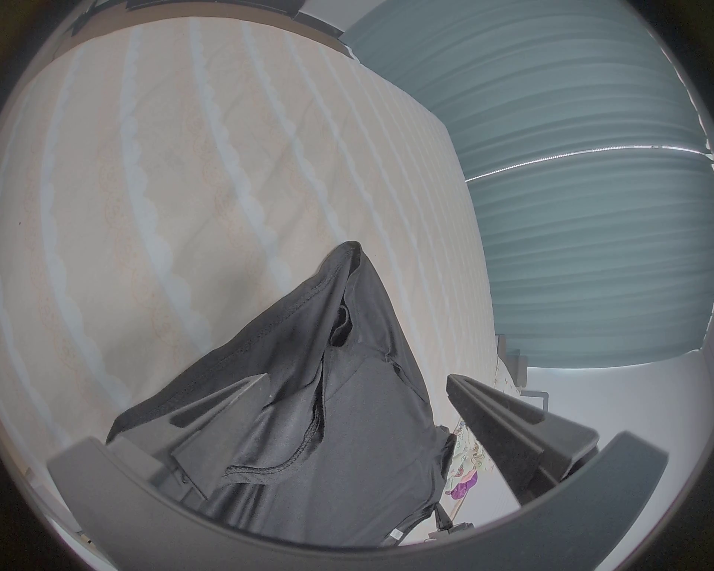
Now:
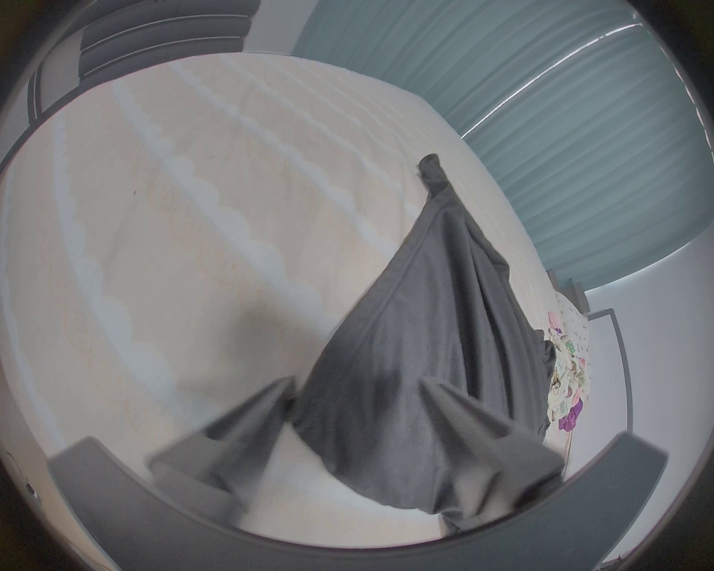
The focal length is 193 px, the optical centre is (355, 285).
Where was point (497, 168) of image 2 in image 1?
[490, 223]
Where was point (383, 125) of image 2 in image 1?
[338, 139]
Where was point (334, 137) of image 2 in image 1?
[222, 152]
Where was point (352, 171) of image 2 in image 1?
[206, 210]
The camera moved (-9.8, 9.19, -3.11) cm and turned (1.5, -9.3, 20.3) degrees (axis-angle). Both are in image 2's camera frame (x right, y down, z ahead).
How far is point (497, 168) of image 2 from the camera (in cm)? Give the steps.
Match in image 1: (490, 223)
Lens distortion: too large to triangulate
Estimated depth ≈ 103.1 cm
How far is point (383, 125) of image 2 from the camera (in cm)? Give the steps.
Match in image 1: (338, 139)
Lens distortion: too large to triangulate
Estimated depth ≈ 26.1 cm
